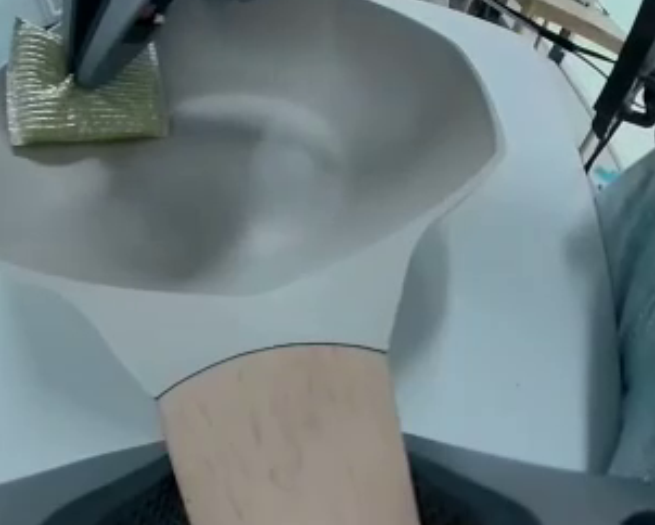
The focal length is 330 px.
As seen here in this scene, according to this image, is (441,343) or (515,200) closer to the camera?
(441,343)

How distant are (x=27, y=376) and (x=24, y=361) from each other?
1.0 centimetres

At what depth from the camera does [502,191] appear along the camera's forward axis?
279 mm

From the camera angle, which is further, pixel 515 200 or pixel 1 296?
pixel 515 200

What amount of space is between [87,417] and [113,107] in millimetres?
207

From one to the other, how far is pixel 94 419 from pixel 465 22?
2.498 feet

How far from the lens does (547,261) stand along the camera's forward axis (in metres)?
0.243

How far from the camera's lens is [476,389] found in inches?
7.24

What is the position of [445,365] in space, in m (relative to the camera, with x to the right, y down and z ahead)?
(0.072, 0.061, 0.190)

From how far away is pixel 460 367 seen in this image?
19.0cm

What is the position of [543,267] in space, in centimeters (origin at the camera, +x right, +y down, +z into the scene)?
(16.9, 0.3, 23.9)

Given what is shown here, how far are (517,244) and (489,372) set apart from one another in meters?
0.111

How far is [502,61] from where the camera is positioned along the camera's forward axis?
446 millimetres

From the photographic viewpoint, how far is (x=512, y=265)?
0.236 m

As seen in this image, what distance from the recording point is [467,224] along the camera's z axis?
25.2 cm

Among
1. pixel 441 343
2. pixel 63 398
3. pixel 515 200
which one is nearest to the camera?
pixel 63 398

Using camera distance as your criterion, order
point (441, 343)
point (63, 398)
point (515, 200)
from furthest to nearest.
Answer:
point (515, 200), point (441, 343), point (63, 398)

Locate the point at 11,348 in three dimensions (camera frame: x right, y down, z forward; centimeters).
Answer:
(-19.2, 5.3, 14.2)

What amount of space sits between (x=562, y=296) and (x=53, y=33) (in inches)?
16.64

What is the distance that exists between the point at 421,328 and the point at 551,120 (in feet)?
1.183

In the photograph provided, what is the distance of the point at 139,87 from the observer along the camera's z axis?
0.202m

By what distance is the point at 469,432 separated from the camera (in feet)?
0.557

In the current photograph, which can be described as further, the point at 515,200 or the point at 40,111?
the point at 515,200
